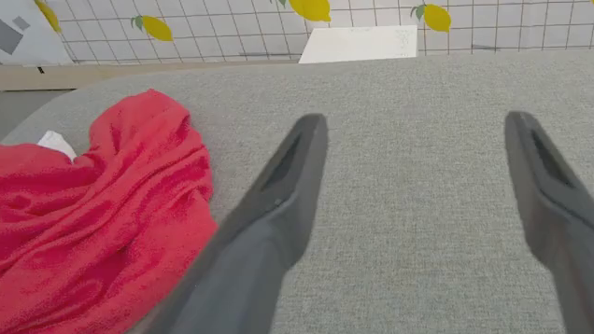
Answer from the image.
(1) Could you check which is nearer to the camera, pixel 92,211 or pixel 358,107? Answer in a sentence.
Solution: That would be pixel 92,211.
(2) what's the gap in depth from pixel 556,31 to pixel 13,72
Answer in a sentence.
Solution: It's 39.8 centimeters farther away.
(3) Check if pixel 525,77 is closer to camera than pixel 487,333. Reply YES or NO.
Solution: NO
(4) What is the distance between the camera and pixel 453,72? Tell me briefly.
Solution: 38.0 centimeters or so.
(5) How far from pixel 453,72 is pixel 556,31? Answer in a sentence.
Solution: I'd say 62.0 centimeters.
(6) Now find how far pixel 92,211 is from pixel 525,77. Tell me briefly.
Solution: About 31.8 centimeters.
